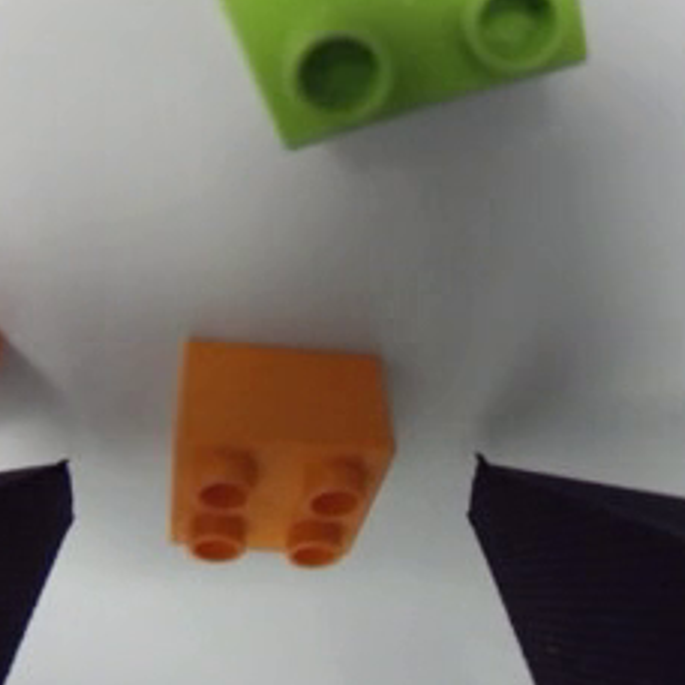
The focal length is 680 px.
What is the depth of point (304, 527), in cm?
10.4
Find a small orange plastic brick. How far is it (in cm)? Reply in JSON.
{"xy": [283, 449], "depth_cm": 9.3}
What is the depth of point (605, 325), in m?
0.103
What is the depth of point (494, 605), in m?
0.172
